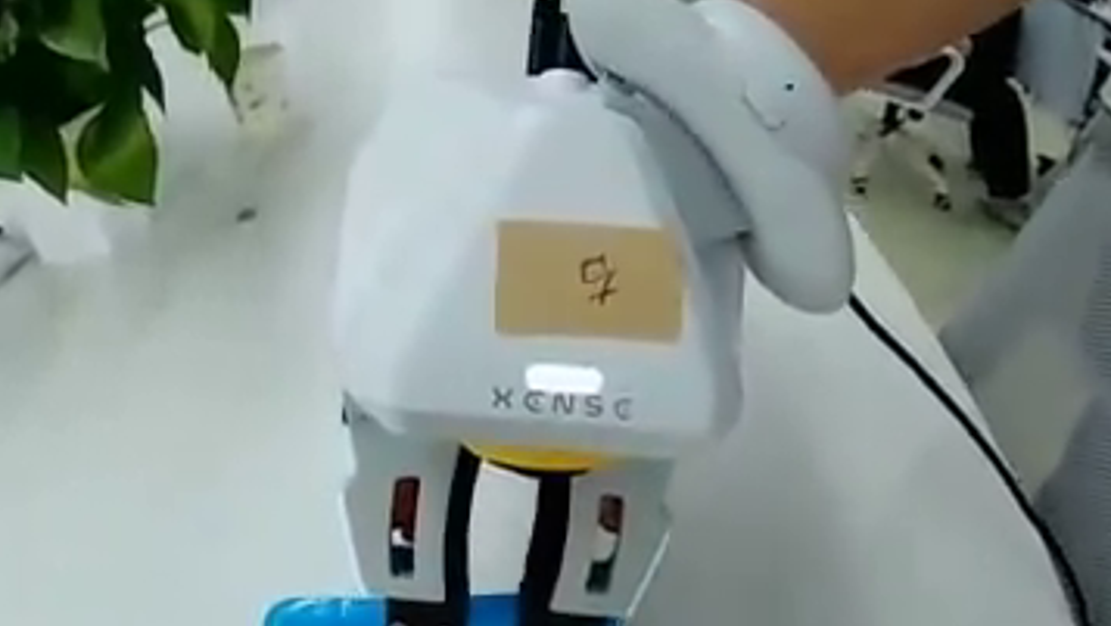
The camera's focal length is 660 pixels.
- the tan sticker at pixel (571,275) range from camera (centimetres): 8.7
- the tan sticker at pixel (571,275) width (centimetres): 1.5
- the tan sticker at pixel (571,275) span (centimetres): 2.6
